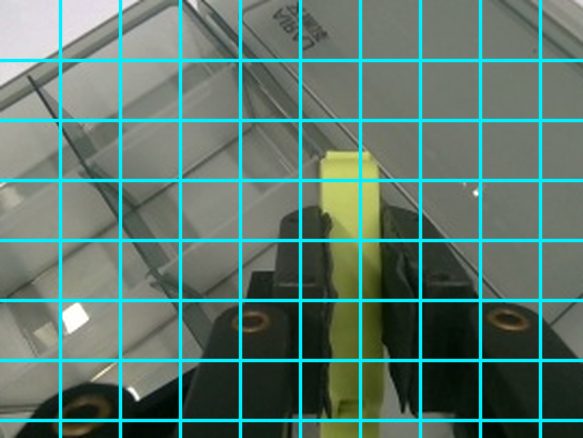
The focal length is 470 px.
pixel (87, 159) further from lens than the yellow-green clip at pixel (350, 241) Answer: Yes
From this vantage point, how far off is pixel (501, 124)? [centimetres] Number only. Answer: 19.0
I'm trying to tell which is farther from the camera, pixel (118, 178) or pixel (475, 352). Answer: pixel (118, 178)
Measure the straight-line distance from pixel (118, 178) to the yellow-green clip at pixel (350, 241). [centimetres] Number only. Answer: 11.6
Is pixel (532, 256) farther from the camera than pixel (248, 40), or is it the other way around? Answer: pixel (248, 40)
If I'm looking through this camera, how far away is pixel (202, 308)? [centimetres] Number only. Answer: 17.9
